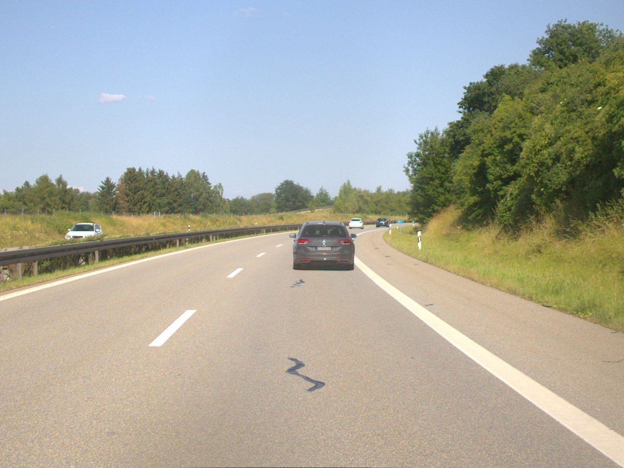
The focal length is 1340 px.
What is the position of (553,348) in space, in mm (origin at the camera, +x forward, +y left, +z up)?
(15962, -2873, -1346)

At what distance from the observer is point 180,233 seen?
60.9m

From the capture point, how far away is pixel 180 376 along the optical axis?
12736 mm

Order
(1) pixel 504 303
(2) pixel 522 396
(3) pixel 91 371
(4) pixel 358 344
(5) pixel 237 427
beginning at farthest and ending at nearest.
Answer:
(1) pixel 504 303, (4) pixel 358 344, (3) pixel 91 371, (2) pixel 522 396, (5) pixel 237 427

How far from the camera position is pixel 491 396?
38.1ft

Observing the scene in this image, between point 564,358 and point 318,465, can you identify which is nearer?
point 318,465

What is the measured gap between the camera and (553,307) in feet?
74.8

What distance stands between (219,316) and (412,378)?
7.71m

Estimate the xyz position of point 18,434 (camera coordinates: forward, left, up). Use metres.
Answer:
(9.31, 2.05, -1.39)

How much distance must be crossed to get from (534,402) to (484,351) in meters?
4.13

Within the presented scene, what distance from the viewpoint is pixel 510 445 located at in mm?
9236

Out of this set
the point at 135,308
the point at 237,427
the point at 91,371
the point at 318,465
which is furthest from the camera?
the point at 135,308

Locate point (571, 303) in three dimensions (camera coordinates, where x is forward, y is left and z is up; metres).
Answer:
(22.97, -4.44, -1.19)

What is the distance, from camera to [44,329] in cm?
1776

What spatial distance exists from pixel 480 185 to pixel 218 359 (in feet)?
190

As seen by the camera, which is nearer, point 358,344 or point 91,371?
point 91,371

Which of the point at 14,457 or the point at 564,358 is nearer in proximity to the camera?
the point at 14,457

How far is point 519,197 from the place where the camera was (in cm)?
5784

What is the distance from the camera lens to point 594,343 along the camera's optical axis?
16.5 metres

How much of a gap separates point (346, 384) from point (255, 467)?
13.2 ft

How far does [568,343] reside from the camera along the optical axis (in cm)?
1669

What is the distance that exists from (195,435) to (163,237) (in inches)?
1859

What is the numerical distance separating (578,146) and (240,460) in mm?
35666
